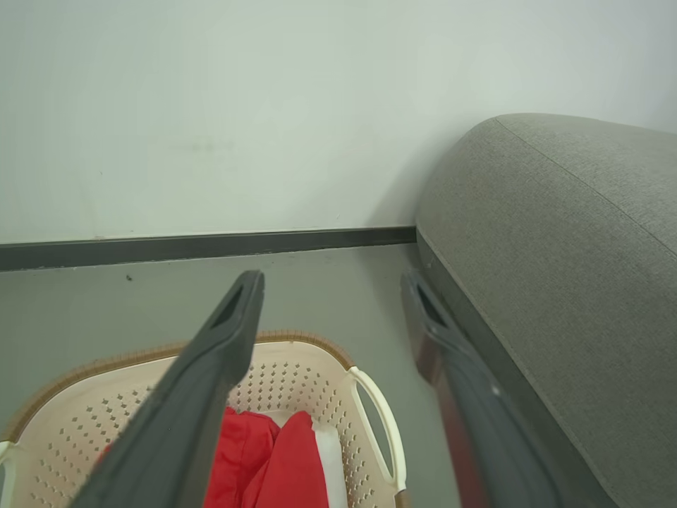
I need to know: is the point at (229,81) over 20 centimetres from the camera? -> Yes.
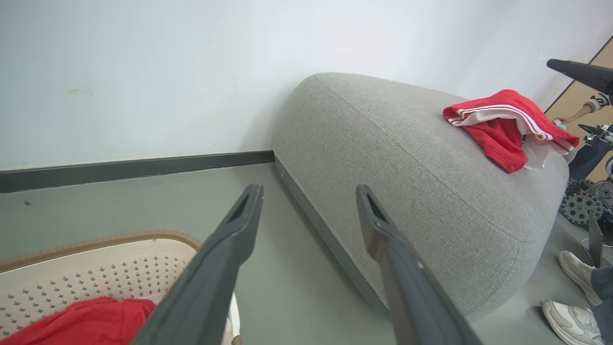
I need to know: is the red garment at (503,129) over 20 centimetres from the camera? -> Yes.
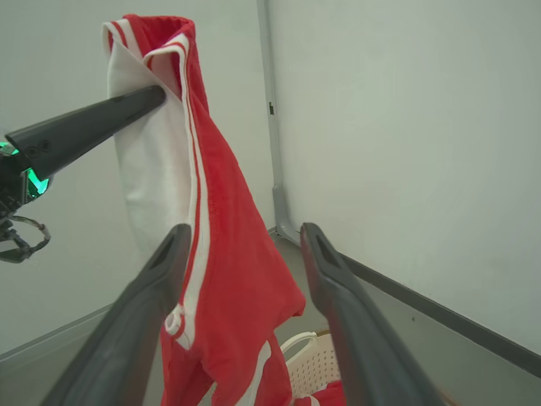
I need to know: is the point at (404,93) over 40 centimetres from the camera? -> Yes.
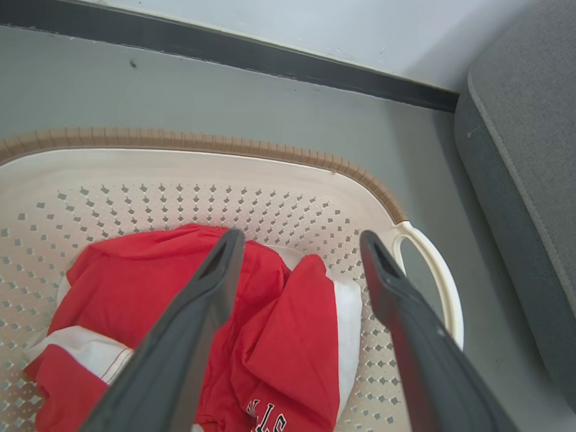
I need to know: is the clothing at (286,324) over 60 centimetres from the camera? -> No.
